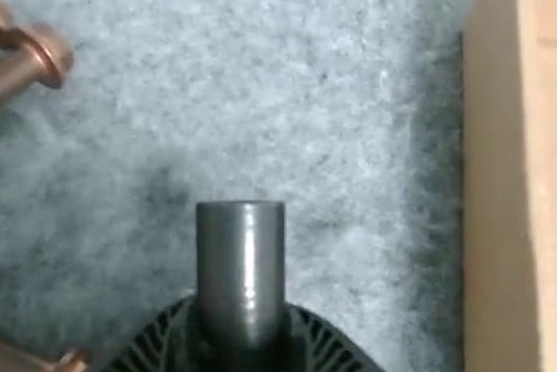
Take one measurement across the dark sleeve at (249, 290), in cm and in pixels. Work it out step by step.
Physical size ≈ 1.9 cm
Opposite edges: (197, 290), (284, 290)
Apparent size = 284 - 197 = 87 px
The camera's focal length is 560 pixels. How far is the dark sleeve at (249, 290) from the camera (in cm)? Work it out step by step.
Depth = focal length · physical size / apparent size = 560 · 1.9 / 87 = 12.2 cm
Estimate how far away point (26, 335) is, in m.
0.143
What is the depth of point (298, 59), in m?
0.187
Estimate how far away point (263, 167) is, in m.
0.170
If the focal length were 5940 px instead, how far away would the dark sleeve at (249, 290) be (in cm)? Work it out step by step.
Depth = focal length · physical size / apparent size = 5940 · 1.9 / 87 = 129.7 cm
